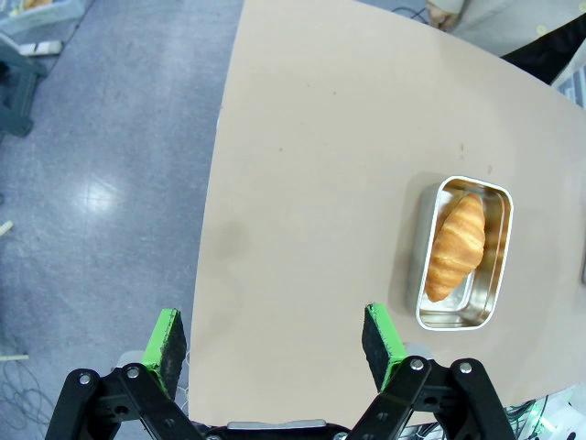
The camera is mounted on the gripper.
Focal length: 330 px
Input: Compute the depth of the spot at [445, 396] in camera coordinates. Use centimeters. Just the number.
Output: 9.0
Input: What's the camera's distance to the spot at [61, 151], in centimeters? Just the number.
Output: 113.9
Input: State how much farther from the camera the spot at [16, 83] is than the spot at [483, 170]. Use centimeters. Just the number.
Output: 57.4
Input: Find the depth of the table @ [311, 183]. Use centimeters. Just the number.
Output: 38.2
Input: Looking at this photo, what's the depth of the spot at [450, 406], in centimeters? Just the number.
Output: 8.8
Input: Find the distance between the spot at [50, 252] and the camera. Use centimeters. Just the number.
Output: 116.3
Input: Now find how far the spot at [102, 122] is from the table @ [311, 183]. Use centimeters. Just the number.
Output: 115.1
